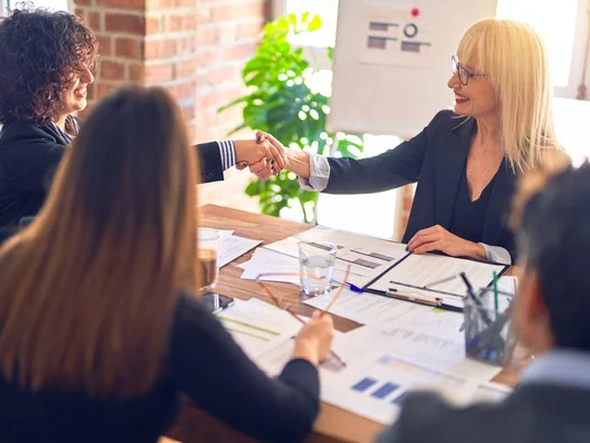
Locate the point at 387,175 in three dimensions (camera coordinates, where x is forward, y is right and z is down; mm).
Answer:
(2510, 277, -137)

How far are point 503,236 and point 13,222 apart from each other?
127 cm

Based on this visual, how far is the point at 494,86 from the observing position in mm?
2258

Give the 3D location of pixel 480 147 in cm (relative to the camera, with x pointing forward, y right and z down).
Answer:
(235, 52, -21)

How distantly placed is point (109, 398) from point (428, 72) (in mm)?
2212

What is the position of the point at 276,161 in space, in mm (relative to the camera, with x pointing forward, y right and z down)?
(2490, -56, -179)

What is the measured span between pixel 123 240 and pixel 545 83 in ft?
5.00

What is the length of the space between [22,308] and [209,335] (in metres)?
0.26

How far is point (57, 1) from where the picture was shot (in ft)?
11.2

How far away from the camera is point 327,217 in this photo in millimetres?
3819

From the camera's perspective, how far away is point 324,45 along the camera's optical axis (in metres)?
3.62

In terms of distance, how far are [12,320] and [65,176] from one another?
21cm

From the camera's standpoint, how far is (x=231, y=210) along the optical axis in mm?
2337

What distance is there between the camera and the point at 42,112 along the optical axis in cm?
212

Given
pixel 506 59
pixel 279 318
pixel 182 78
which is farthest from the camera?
pixel 182 78

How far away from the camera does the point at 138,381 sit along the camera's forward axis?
3.67 ft

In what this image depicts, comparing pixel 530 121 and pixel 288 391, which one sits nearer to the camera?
pixel 288 391

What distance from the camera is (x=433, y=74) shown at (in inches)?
120

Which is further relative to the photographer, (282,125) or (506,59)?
(282,125)

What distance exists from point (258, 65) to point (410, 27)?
0.63 m

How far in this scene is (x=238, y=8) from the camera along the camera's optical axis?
3557mm

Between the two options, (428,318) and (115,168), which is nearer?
(115,168)

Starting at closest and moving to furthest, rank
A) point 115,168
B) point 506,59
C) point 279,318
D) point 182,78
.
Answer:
point 115,168 → point 279,318 → point 506,59 → point 182,78
